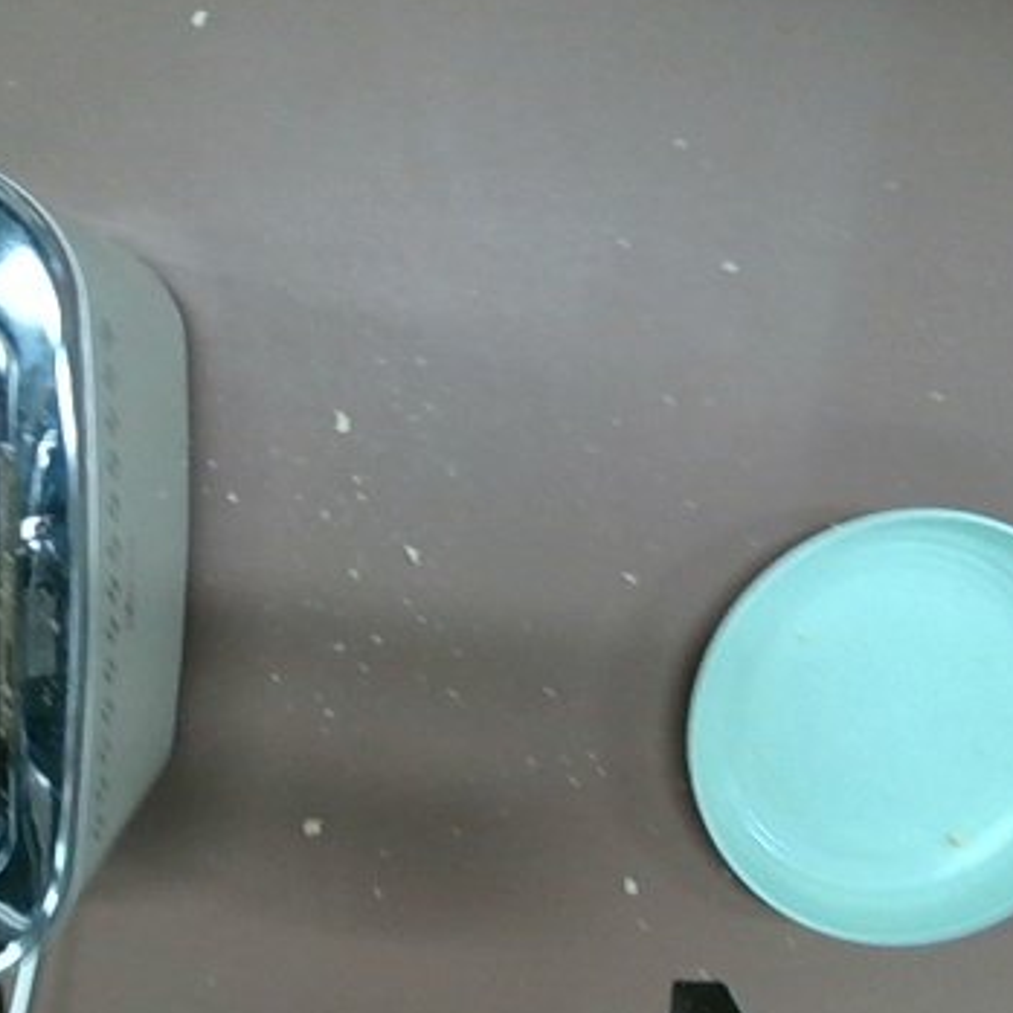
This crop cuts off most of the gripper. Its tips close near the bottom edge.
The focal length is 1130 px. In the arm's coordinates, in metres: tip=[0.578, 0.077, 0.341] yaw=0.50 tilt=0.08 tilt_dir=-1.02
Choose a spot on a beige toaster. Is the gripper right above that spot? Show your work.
Beige toaster: at (129, 541)
Where the gripper would land: (386, 589)
Error right in the picture ≈ -0.083 m
Error up in the picture ≈ 0.041 m
Picture right, in the arm's axes = (cos(yaw), sin(yaw)) = (cos(0.50), sin(0.50)) = (0.878, 0.479)
Picture up, in the arm's axes = (-sin(yaw), cos(yaw)) = (-0.479, 0.878)
Move = error right × picture right + error up × picture up = -0.083 × (0.878, 0.479) + 0.041 × (-0.479, 0.878) = (-0.093, -0.004) m
Target = tip + move = (0.578, 0.077) + (-0.093, -0.004) = (0.485, 0.073) m
Length of the move = √((-0.093)² + (-0.004)²) = 0.093 m
Lined up (within 0.02 m)? 0.093 ≥ 0.02, so no
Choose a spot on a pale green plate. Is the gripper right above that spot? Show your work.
Pale green plate: at (909, 727)
Where the gripper would land: (386, 589)
Error right in the picture ≈ 0.238 m
Error up in the picture ≈ -0.070 m
Picture right, in the arm's axes = (cos(yaw), sin(yaw)) = (cos(0.50), sin(0.50)) = (0.878, 0.479)
Picture up, in the arm's axes = (-sin(yaw), cos(yaw)) = (-0.479, 0.878)
Move = error right × picture right + error up × picture up = 0.238 × (0.878, 0.479) + (-0.070) × (-0.479, 0.878) = (0.242, 0.053) m
Target = tip + move = (0.578, 0.077) + (0.242, 0.053) = (0.820, 0.130) m
Length of the move = √(0.242² + 0.053²) = 0.248 m
Lined up (within 0.02 m)? 0.248 ≥ 0.02, so no
